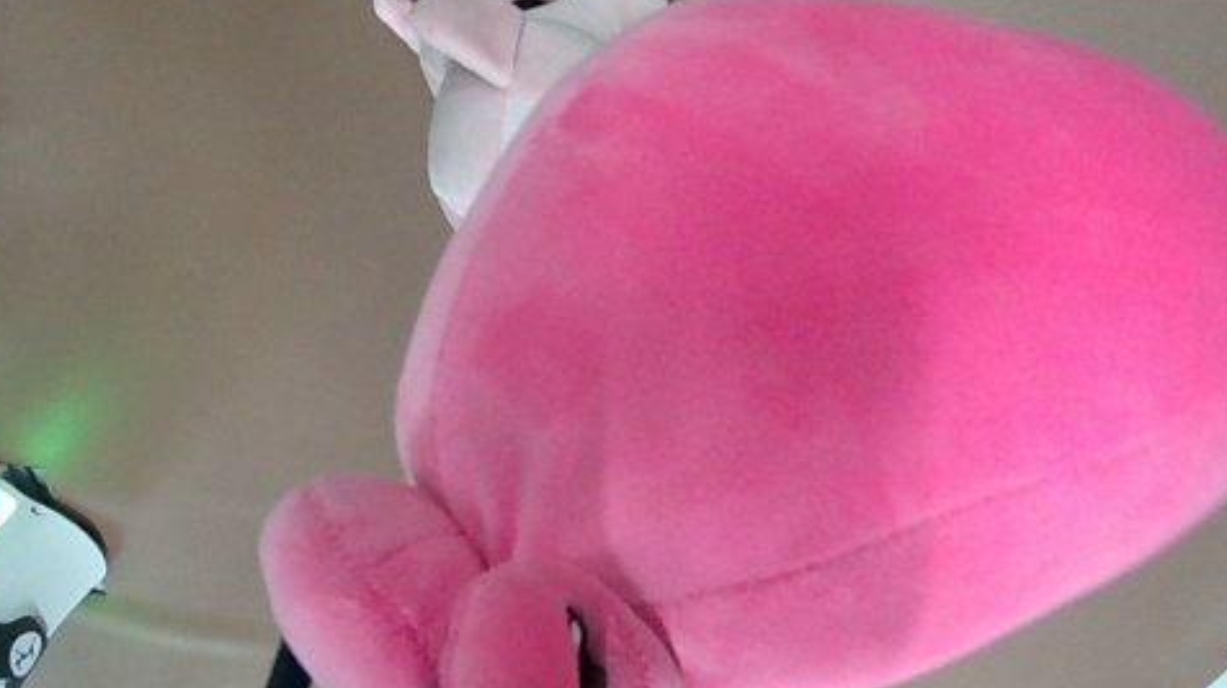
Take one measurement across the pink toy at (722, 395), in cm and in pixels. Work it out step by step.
Real span ~ 12.7 cm
Edge pixels: (529, 123), (919, 674)
Span in pixels = sqrt((919 - 529)**2 + (674 - 123)**2) = 675 px
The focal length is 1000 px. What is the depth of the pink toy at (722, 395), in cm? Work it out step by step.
Distance = focal length * real span / span in pixels = 1000 * 12.7 / 675 = 18.8 cm
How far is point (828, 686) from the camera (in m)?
0.17
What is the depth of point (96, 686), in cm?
113.1
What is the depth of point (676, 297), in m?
0.18
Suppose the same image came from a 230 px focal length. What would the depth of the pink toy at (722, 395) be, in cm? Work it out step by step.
Distance = focal length * real span / span in pixels = 230 * 12.7 / 675 = 4.3 cm
